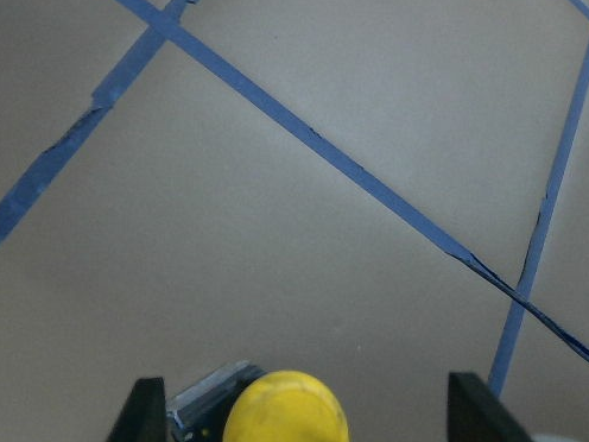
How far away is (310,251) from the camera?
0.863 ft

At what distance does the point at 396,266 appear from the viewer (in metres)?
0.284

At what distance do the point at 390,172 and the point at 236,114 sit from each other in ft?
0.292

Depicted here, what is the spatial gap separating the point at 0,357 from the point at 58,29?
136 mm

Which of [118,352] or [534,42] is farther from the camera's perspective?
[534,42]

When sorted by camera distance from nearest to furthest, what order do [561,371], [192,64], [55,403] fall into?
1. [55,403]
2. [192,64]
3. [561,371]

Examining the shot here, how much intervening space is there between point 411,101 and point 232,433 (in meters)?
0.207

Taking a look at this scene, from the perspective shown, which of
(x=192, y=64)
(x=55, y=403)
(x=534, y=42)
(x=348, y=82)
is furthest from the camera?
(x=534, y=42)

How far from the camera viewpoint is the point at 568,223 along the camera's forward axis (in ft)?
1.148

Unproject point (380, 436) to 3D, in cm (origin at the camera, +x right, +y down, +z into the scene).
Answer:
(3.9, 9.8, 26.0)

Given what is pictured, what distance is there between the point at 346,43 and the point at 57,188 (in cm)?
17.1

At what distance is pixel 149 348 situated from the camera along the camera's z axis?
220mm

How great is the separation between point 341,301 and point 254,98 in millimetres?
106

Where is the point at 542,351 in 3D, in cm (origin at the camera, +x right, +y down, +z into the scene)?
(13.6, 7.2, 31.7)

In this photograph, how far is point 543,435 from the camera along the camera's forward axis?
0.996 feet

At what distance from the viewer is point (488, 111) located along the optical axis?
1.115ft

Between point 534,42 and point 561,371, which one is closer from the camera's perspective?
point 561,371

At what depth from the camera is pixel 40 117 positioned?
21.8 cm

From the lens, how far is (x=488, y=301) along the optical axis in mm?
307

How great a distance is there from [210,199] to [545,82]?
0.829 ft

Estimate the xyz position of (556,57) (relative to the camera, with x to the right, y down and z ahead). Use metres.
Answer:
(0.179, -0.112, 0.383)

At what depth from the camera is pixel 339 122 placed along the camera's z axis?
287 millimetres

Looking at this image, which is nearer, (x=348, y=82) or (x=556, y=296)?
(x=348, y=82)
